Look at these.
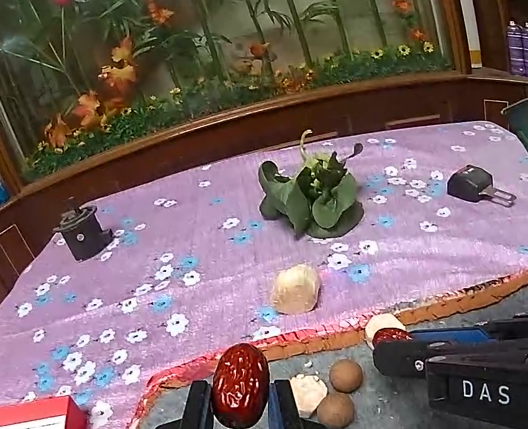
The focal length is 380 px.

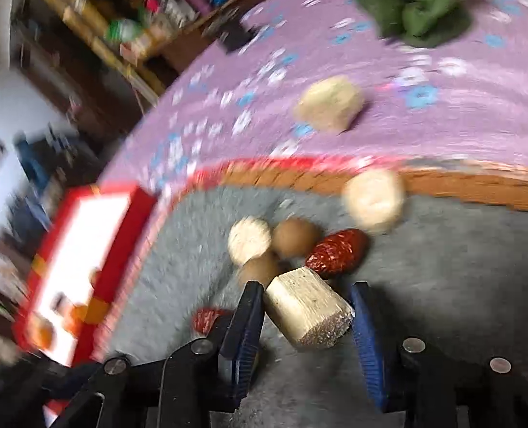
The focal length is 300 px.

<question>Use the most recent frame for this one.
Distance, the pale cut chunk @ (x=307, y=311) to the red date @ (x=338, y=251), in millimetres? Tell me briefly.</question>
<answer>Around 36 millimeters, point to point.</answer>
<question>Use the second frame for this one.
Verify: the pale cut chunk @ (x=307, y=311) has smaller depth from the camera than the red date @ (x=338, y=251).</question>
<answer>Yes</answer>
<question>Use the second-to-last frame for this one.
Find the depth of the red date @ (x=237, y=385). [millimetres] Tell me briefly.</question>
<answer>It's 108 millimeters away.</answer>
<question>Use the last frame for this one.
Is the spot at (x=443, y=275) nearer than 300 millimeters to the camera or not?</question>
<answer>Yes</answer>
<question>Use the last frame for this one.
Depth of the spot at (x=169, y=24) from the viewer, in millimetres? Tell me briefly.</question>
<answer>Its depth is about 1490 millimeters.</answer>
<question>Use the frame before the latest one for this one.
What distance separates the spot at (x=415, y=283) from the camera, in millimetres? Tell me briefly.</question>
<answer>Around 299 millimeters.</answer>
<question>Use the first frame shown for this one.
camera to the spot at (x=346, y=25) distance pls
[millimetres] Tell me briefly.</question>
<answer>1288 millimeters from the camera.</answer>
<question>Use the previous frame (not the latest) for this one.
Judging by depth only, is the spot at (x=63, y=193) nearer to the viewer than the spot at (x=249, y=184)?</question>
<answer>No</answer>
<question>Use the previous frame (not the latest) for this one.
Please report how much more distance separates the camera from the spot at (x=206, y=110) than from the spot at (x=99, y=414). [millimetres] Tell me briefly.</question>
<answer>Roughly 1077 millimeters farther from the camera.</answer>
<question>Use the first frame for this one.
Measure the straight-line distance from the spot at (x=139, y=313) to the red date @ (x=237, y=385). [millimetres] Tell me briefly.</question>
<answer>Roughly 284 millimeters.</answer>
